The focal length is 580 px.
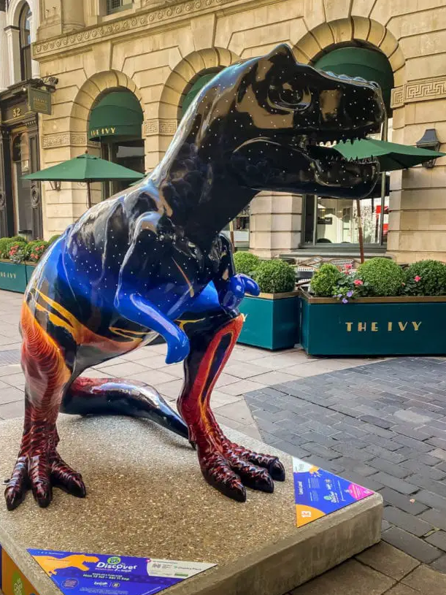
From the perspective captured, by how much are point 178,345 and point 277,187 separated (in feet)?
2.89

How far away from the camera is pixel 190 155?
9.15 ft

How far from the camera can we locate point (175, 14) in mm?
15638

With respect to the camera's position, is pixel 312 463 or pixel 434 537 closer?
pixel 434 537

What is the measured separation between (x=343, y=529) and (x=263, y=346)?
529 cm

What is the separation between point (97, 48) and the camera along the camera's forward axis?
17518 mm

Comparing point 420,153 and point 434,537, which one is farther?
point 420,153

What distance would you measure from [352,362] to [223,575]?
5.31 meters

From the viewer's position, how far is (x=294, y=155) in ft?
8.89

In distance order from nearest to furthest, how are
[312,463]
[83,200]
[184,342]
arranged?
[184,342] < [312,463] < [83,200]

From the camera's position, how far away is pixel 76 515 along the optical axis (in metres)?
2.88

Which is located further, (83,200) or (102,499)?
(83,200)

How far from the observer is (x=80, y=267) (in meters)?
2.99

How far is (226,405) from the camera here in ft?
18.7

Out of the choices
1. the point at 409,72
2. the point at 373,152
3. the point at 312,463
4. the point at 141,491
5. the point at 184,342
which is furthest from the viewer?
the point at 409,72

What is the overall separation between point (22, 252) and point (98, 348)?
11.9 m

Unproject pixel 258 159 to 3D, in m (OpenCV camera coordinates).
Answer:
(0.16, -0.63, 2.71)

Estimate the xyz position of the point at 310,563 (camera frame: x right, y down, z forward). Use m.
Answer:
(0.43, 1.30, 2.82)

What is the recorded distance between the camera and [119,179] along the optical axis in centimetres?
1367

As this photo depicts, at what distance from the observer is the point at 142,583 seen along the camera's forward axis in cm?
234

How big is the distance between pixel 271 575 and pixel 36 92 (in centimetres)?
1796

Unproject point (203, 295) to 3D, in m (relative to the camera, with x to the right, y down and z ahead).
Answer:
(-0.11, -0.01, 3.15)

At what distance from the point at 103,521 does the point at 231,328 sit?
1217 millimetres
